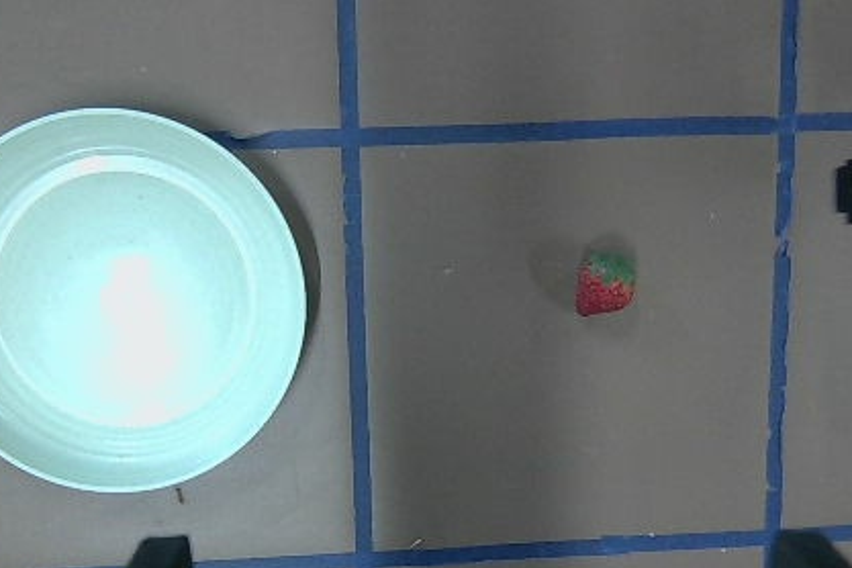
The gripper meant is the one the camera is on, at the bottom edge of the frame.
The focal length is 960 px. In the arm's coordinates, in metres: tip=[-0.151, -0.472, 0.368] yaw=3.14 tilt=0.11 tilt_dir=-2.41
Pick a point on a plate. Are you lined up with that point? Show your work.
Plate: pixel (111, 303)
Where the gripper would land: (390, 306)
Offset right in the picture: about -0.148 m
Offset up in the picture: about 0.006 m
Picture right, in the arm's axes = (cos(yaw), sin(yaw)) = (cos(3.14), sin(3.14)) = (-1.000, 0.002)
Picture up, in the arm's axes = (-sin(yaw), cos(yaw)) = (-0.002, -1.000)
Move = offset right * picture right + offset up * picture up = -0.148 * (-1.000, 0.002) + 0.006 * (-0.002, -1.000) = (0.148, -0.006) m
Goal = tip + move = (-0.151, -0.472) + (0.148, -0.006) = (-0.003, -0.478) m
Length of the move = sqrt(0.148^2 + (-0.006)^2) = 0.148 m
Lined up (within 0.02 m)? 0.148 >= 0.02, so no
